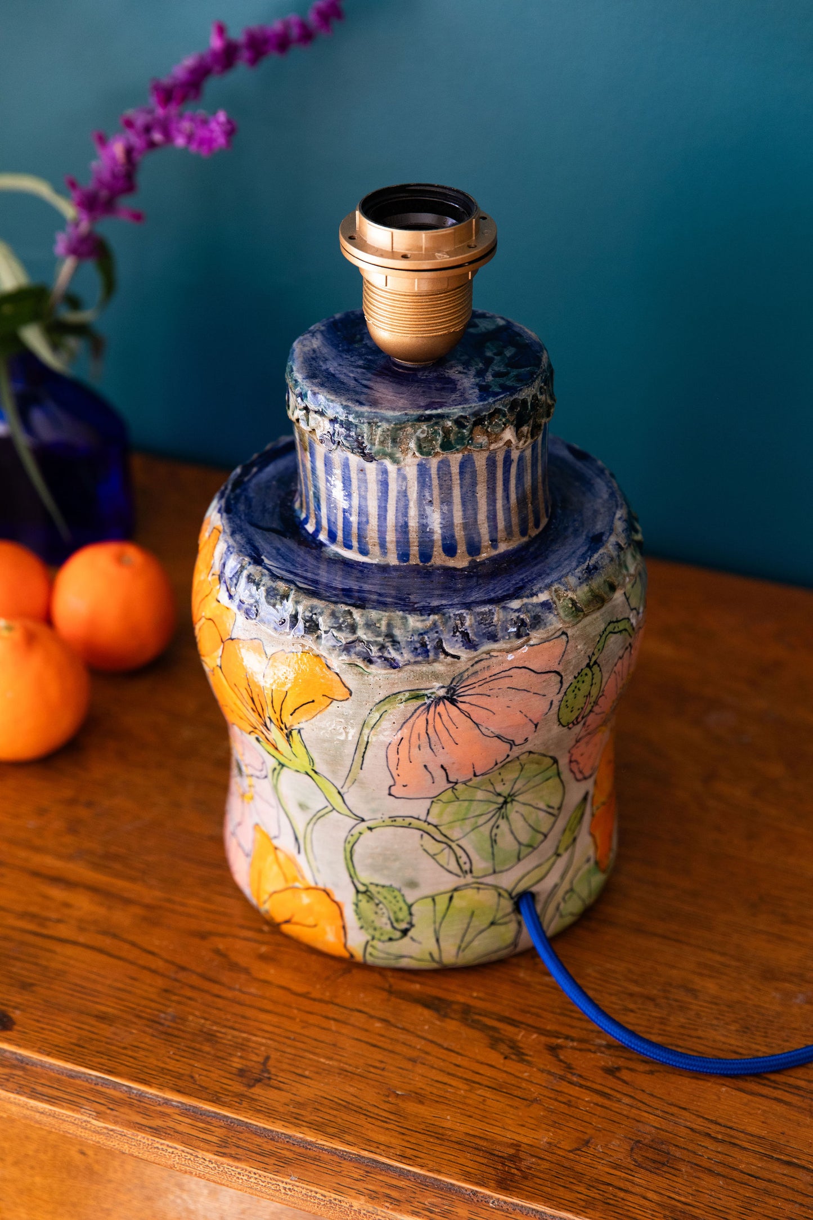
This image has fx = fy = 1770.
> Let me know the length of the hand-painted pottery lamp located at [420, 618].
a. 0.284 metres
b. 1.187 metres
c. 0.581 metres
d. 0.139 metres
a. 0.284 metres
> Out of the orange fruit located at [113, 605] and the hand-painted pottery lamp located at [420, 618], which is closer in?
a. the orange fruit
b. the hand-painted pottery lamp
b. the hand-painted pottery lamp
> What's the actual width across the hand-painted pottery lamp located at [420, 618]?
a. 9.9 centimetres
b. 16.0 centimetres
b. 16.0 centimetres
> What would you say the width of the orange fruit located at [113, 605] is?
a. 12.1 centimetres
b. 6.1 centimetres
b. 6.1 centimetres
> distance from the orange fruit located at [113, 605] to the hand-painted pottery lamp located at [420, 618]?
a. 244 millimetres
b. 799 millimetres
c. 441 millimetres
a. 244 millimetres
